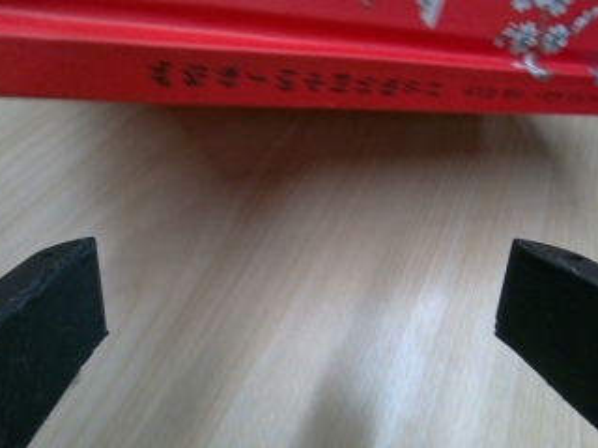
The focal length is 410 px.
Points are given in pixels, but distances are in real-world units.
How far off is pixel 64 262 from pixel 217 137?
12.4 cm

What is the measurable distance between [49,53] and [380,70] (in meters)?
0.078

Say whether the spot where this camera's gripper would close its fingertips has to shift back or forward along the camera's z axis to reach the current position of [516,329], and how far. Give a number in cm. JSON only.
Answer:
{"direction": "back", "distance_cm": 3.1}

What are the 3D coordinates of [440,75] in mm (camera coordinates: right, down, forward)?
(40, -42, 119)

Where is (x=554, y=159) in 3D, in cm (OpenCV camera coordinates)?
(13.0, -3.3, 21.9)

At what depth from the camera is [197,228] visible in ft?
0.501

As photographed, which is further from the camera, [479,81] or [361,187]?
[361,187]

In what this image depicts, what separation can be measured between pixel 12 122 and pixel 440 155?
0.195m

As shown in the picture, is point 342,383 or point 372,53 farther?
point 342,383

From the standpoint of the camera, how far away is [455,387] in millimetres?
140

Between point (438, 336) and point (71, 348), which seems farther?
point (438, 336)

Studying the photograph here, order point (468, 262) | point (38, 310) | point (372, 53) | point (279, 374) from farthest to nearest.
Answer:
point (468, 262) > point (279, 374) > point (372, 53) > point (38, 310)

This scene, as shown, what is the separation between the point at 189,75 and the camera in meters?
0.091

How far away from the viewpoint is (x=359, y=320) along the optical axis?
0.478ft

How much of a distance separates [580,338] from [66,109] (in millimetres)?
195

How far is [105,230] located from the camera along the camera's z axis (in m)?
0.144

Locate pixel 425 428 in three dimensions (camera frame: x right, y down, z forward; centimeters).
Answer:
(3.9, 6.5, 13.1)

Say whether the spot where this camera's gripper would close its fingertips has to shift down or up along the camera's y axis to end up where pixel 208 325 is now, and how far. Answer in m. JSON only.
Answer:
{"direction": "down", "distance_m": 0.026}

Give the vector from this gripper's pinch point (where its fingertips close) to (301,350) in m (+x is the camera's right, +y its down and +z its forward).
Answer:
(0.001, 0.035, 0.022)

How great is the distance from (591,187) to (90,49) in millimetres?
230

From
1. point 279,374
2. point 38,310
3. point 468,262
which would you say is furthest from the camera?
point 468,262

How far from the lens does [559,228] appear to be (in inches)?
7.52

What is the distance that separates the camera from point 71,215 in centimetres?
14.5

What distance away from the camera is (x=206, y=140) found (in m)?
0.178

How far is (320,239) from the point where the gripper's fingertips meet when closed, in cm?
4.9

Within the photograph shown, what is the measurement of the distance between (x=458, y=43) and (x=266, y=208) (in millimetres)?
87

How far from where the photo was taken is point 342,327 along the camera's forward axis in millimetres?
143
